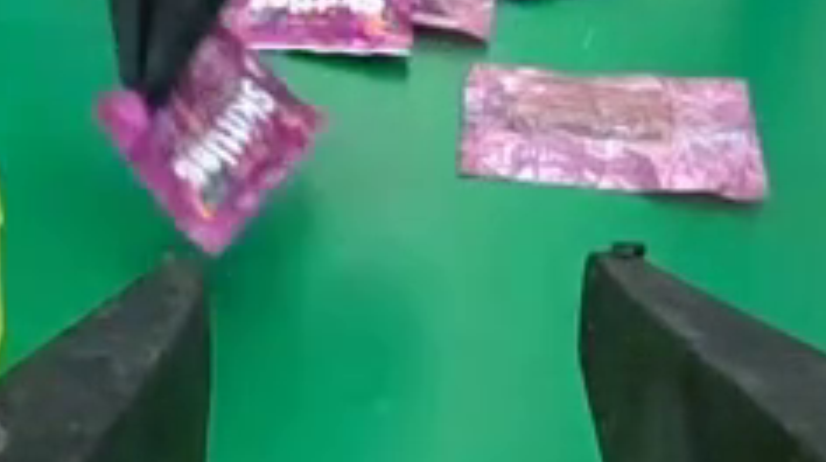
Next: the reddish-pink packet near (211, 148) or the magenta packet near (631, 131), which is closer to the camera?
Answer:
Pretty sure it's the reddish-pink packet.
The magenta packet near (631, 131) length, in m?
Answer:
Around 0.112m, longest side.
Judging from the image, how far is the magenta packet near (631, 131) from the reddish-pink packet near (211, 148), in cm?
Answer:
Just about 16.8cm.
